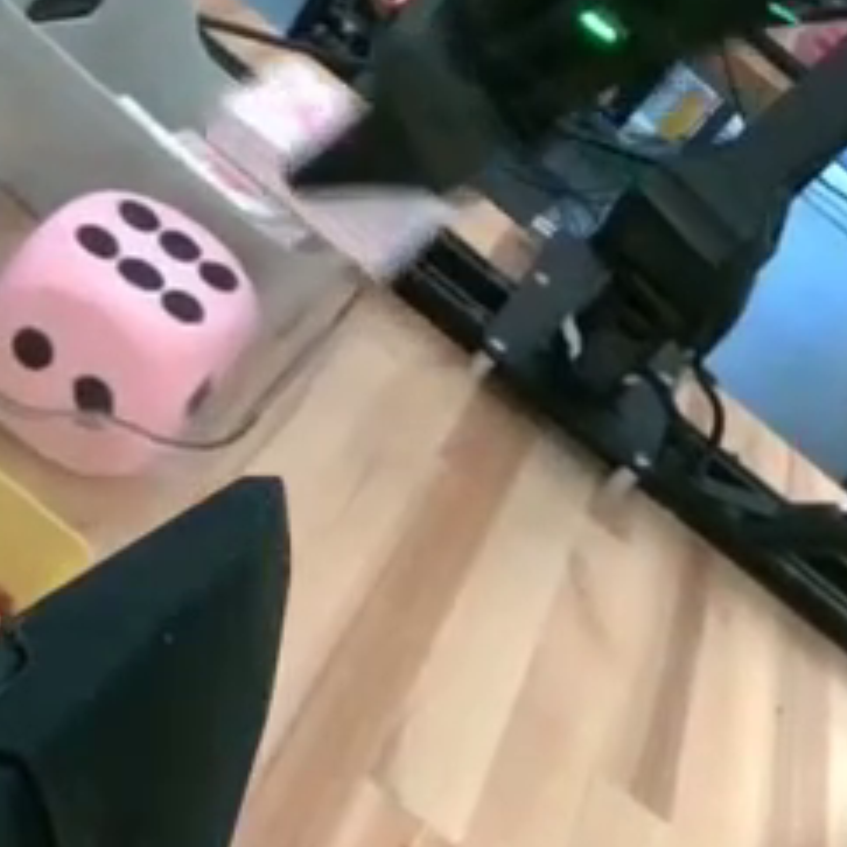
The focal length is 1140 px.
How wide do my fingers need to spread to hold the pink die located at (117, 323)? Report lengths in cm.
8.3 cm

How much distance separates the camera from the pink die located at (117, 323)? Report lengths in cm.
39.2 cm

